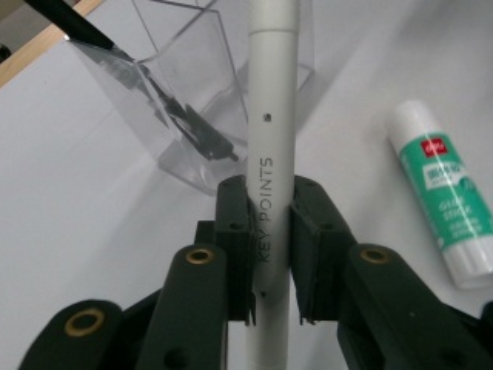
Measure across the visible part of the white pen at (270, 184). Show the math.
Actual span ≈ 1.3 cm
Edges: (246, 184), (294, 185)
Span in pixels = √((294 − 246)² + (185 − 184)²) = 48 px
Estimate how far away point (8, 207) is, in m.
0.247
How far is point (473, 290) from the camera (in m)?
0.149
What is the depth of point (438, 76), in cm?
21.9
